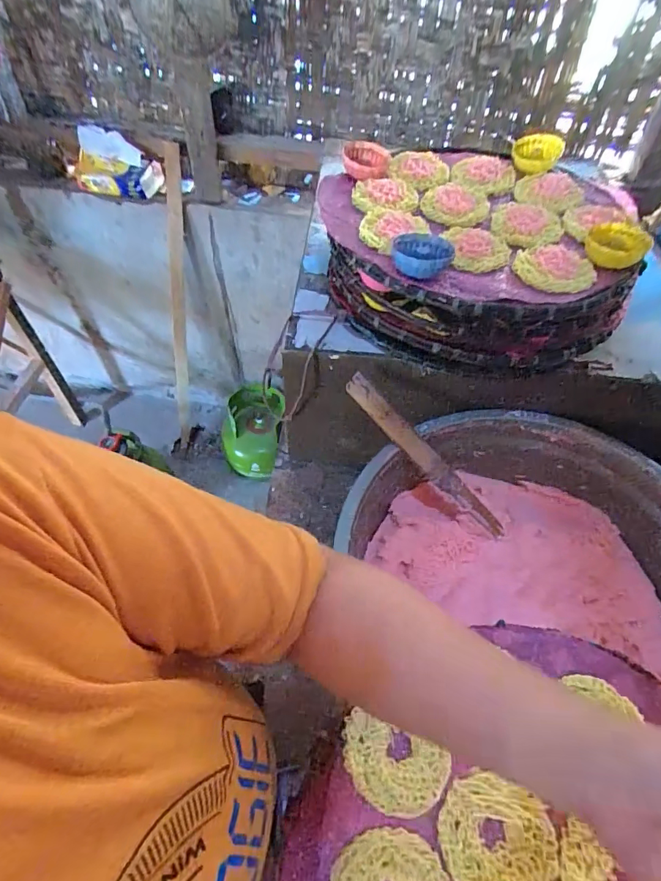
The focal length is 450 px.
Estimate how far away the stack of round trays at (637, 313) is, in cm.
55.4
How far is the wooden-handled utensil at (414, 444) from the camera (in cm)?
53.3
